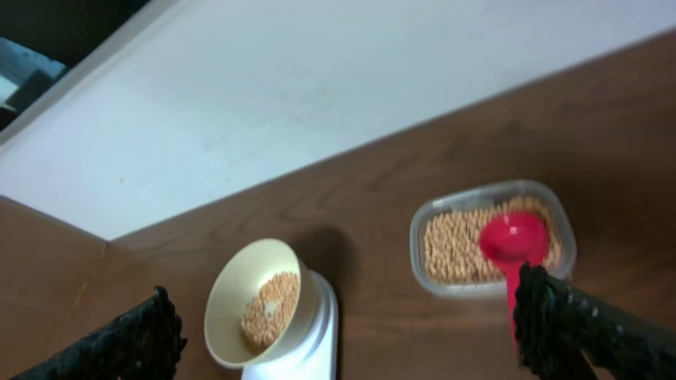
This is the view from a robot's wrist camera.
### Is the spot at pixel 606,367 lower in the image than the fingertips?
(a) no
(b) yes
(b) yes

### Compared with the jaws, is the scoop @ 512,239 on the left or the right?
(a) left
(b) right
(b) right

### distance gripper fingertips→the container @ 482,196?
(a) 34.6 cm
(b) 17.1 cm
(a) 34.6 cm

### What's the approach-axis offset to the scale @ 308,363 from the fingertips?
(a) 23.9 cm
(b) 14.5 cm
(a) 23.9 cm

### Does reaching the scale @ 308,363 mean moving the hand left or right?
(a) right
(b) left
(b) left

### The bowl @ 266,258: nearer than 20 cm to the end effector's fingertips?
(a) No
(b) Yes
(a) No

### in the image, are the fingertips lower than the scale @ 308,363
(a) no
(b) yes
(a) no

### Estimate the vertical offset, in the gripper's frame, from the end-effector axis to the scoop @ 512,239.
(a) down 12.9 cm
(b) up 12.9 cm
(a) down 12.9 cm

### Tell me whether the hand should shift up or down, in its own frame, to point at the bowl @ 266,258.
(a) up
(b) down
(b) down

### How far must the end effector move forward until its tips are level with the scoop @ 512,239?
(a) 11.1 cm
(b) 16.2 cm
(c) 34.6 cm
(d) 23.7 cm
(d) 23.7 cm

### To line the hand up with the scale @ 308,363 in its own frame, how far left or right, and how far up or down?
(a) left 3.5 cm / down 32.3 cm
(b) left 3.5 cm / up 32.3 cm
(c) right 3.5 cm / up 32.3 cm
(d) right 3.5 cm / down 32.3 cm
(a) left 3.5 cm / down 32.3 cm

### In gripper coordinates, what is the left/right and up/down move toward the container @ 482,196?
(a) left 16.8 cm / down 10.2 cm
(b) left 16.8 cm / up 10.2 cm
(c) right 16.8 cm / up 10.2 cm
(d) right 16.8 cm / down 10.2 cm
(d) right 16.8 cm / down 10.2 cm

